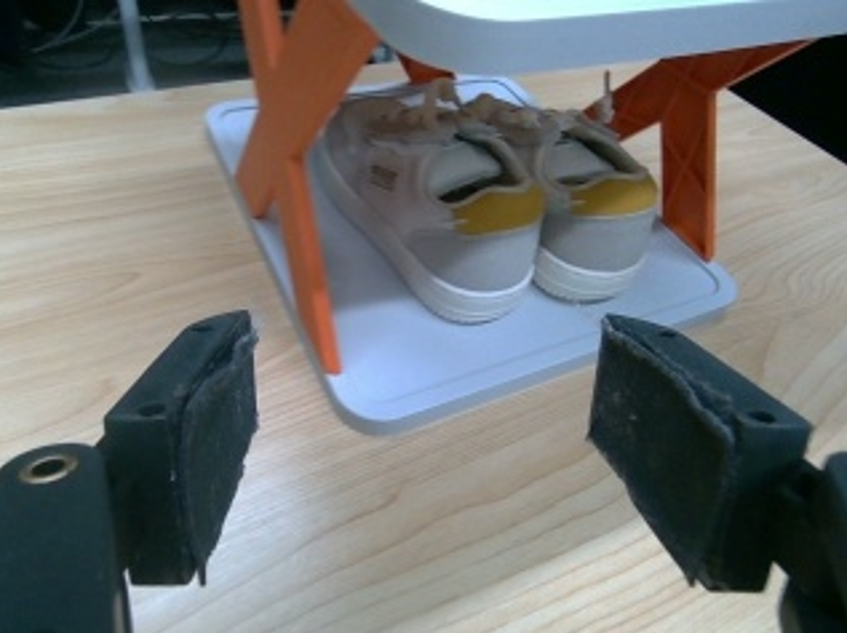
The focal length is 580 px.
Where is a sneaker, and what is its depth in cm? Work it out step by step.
Pixel: (420, 172)
Edges: (381, 247), (501, 142)
Size in pixels = sqrt((501 - 381)^2 + (247 - 142)^2) = 159 px
Physical size ≈ 7.7 cm
Distance from the camera = focal length * physical size / size in pixels = 580 * 7.7 / 159 = 28.1 cm
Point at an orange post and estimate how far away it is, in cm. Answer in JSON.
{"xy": [666, 97], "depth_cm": 33.4}
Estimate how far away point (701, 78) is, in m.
0.313
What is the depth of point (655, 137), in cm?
44.5
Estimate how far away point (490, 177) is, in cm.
27.6
